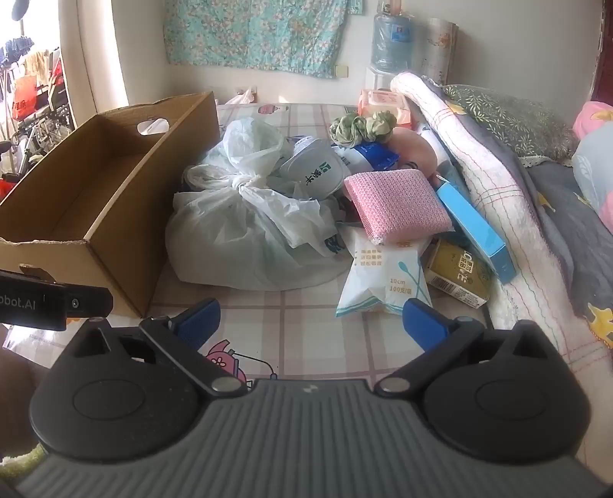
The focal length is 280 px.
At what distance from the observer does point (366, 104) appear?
1.785 feet

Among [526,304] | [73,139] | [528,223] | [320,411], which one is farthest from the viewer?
[73,139]

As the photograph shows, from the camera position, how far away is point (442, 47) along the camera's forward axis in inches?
53.36

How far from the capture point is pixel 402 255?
258 mm

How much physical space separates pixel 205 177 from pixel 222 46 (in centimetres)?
175.9

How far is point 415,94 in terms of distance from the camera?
0.569 m

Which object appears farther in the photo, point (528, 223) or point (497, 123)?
point (497, 123)

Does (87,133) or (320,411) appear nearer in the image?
(320,411)

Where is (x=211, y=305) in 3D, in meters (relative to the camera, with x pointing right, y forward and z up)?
(-0.041, 0.113, -0.030)

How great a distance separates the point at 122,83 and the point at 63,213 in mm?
1291

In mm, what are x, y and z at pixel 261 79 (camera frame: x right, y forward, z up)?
(-329, 1734, 1047)

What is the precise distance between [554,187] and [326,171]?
435mm

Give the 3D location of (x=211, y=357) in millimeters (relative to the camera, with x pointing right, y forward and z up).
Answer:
(-91, 238, -114)

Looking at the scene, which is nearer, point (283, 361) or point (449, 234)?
point (283, 361)

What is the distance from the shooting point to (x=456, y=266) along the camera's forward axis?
0.268m

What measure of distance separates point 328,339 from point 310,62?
6.030 ft

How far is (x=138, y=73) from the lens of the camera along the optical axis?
1.297 m

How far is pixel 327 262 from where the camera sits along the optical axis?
0.303 meters

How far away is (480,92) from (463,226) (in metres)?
0.465

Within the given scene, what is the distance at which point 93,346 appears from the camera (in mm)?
65

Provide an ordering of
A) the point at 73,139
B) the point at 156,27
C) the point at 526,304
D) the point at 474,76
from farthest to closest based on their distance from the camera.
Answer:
the point at 474,76
the point at 156,27
the point at 73,139
the point at 526,304

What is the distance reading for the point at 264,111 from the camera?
25.76 inches

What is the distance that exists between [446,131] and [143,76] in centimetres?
174.3
